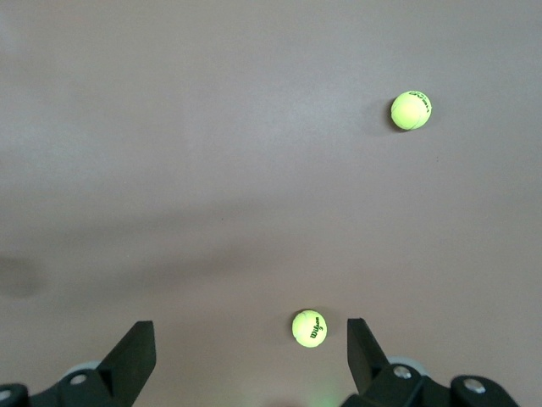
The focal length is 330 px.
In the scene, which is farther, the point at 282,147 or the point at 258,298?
the point at 258,298

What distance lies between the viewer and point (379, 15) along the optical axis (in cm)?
58.4

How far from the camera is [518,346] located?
70.2cm

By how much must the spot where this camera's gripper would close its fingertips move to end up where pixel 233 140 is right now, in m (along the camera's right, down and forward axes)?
(-0.064, -0.181, 0.454)

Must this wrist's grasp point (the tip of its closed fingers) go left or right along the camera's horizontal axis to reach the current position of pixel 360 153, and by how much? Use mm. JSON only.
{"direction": "right", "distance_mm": 178}

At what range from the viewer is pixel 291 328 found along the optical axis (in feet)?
2.25

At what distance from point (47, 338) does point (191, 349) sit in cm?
30.1

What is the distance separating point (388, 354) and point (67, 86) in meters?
0.83

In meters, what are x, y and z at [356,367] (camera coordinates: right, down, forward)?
(0.034, 0.065, 0.130)

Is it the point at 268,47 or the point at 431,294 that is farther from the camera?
the point at 431,294

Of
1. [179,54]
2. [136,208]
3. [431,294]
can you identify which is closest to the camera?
[179,54]

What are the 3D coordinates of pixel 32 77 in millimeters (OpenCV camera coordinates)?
(-438, -232, 592)

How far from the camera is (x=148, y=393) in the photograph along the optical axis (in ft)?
2.31

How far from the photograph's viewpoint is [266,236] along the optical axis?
2.134 feet

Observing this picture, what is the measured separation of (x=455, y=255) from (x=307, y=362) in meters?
0.38

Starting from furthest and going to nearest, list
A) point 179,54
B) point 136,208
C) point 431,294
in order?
point 431,294 > point 136,208 > point 179,54

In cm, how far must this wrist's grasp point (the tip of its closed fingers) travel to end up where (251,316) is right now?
54.5

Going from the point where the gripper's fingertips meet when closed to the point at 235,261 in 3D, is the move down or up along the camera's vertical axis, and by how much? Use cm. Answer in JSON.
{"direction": "down", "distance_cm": 5.4}

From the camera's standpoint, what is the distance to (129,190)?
63.0 cm

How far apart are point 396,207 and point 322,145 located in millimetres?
193

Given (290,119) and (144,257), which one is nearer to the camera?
(290,119)

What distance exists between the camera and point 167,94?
0.60m

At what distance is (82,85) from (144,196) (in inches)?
9.03

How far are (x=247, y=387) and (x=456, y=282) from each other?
496 mm

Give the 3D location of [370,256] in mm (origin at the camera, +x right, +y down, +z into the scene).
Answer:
(197, 104, 662)

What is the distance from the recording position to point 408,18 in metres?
0.58

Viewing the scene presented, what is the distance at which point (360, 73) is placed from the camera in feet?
1.97
